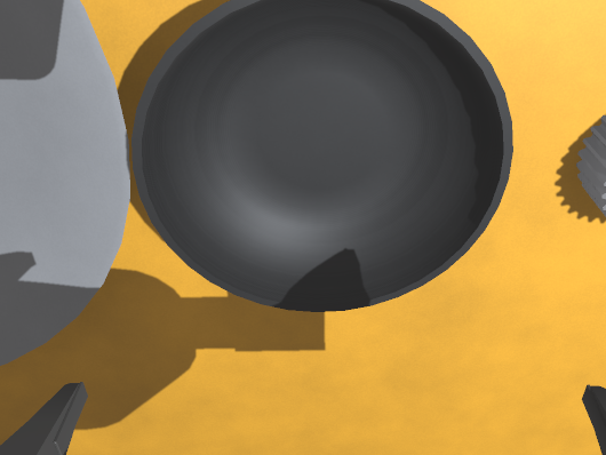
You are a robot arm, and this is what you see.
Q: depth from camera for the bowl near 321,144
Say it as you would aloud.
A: Twenty-one centimetres
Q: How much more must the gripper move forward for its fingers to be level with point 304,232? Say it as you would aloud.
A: Ten centimetres
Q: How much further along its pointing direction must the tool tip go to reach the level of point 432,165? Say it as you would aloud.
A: Eleven centimetres
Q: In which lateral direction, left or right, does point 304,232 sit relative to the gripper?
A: Left
